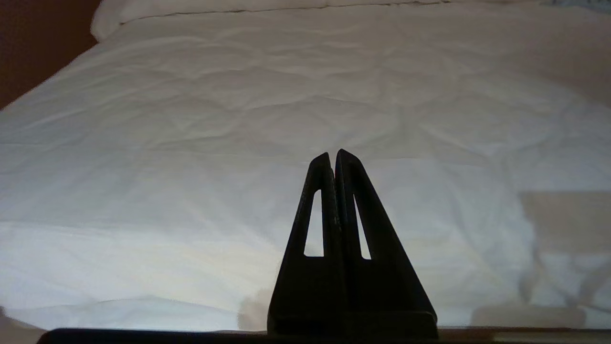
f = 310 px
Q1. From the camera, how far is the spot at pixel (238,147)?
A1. Somewhere near 53.3 centimetres.

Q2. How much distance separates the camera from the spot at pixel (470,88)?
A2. That's 66.7 centimetres.

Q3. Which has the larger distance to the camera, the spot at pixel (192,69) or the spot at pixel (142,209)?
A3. Farther: the spot at pixel (192,69)

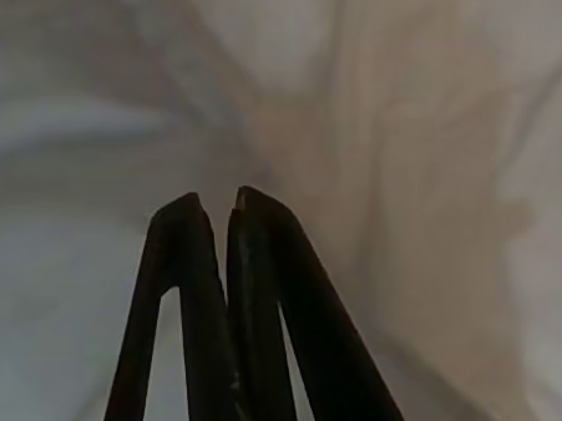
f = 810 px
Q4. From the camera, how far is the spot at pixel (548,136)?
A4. Somewhere near 41.8 centimetres.

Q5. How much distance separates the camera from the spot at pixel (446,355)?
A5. That's 38.6 centimetres.

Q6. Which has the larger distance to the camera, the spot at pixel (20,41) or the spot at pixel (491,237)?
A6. Farther: the spot at pixel (491,237)

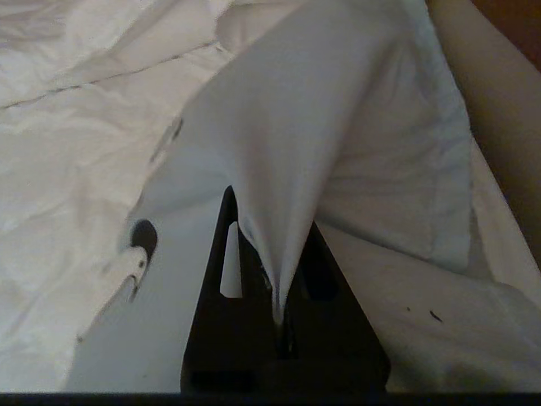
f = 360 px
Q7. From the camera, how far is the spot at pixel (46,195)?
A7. Somewhere near 67.6 centimetres.

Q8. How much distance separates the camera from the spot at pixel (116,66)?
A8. That's 83.6 centimetres.

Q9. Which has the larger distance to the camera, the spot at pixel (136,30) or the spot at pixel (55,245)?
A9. Farther: the spot at pixel (136,30)

